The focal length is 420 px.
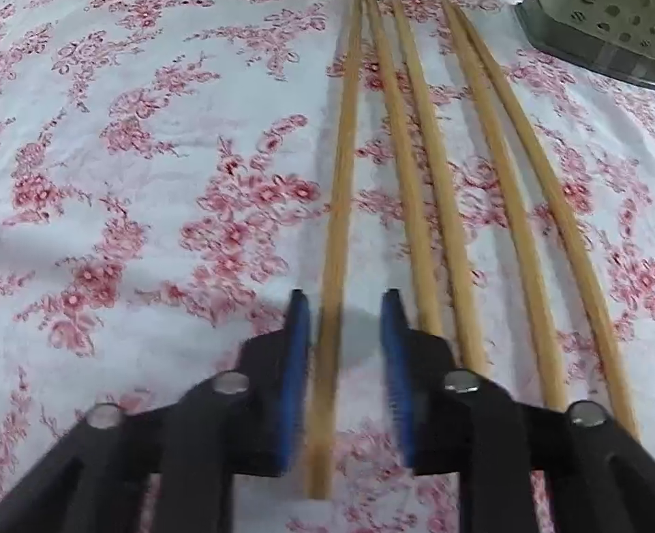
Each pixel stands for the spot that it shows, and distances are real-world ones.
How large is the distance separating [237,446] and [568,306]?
0.125 metres

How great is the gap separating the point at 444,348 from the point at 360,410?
0.123 ft

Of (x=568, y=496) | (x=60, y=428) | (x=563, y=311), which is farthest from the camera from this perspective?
(x=563, y=311)

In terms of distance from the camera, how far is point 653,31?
0.552 feet

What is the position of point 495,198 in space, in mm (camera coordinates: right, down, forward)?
(67, -26, 157)

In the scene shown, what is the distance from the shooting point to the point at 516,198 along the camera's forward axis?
0.154 metres

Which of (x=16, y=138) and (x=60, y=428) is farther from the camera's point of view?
(x=16, y=138)

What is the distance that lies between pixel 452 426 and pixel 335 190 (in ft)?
0.328

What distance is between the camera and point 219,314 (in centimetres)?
13.1

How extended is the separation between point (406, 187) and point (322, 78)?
2.81 inches

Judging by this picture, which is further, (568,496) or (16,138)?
(16,138)

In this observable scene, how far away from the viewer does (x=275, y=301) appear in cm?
13.4

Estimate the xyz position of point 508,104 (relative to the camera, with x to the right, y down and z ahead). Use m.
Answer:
(0.088, -0.076, 0.178)

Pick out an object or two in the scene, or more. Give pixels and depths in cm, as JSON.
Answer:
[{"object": "floral tablecloth", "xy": [75, 166], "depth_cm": 15.1}]

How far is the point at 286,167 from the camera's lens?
0.157m

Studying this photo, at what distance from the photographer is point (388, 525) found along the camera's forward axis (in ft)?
0.345

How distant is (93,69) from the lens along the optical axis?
179mm

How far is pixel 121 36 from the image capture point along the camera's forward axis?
192 millimetres
